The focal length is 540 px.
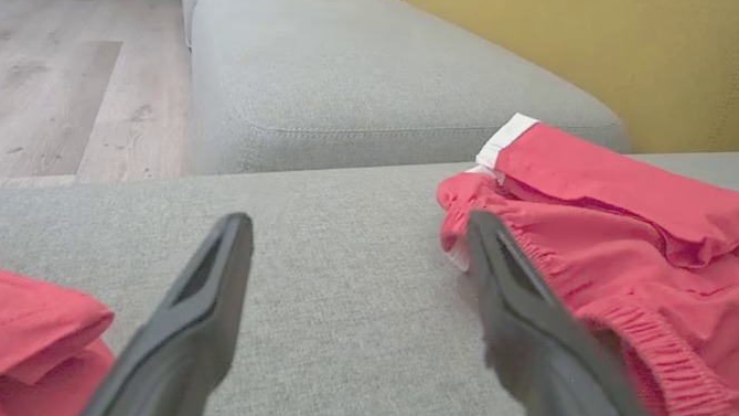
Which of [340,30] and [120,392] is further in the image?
[340,30]

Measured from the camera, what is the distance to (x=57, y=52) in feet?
6.090

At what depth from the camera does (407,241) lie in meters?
0.317

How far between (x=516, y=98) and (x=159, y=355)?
691mm

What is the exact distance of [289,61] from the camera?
0.730 metres

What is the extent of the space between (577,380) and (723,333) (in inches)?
6.81

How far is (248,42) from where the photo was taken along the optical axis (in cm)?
82.4

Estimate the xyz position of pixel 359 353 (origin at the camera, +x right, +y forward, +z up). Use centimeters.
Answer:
(-0.4, 23.2, -6.2)

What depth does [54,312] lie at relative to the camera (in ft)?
0.516

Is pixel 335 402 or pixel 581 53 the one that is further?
pixel 581 53

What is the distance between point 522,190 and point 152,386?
0.953 feet

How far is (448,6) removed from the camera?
1318 millimetres

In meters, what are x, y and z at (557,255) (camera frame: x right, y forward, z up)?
(0.083, 0.242, -0.021)

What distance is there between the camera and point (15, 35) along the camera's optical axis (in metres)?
2.010

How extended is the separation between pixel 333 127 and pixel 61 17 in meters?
2.334

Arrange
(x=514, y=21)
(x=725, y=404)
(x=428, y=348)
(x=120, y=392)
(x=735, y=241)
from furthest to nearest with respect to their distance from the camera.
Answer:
1. (x=514, y=21)
2. (x=735, y=241)
3. (x=428, y=348)
4. (x=725, y=404)
5. (x=120, y=392)

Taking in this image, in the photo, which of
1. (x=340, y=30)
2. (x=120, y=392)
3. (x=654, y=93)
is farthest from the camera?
(x=340, y=30)

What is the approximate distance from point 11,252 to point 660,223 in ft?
1.140

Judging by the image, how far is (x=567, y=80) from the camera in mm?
928

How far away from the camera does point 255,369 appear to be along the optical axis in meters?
0.220

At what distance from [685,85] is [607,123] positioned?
0.115 meters

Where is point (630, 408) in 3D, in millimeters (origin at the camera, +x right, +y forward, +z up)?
(32, 67, -24)

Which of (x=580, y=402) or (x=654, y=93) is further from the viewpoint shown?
(x=654, y=93)
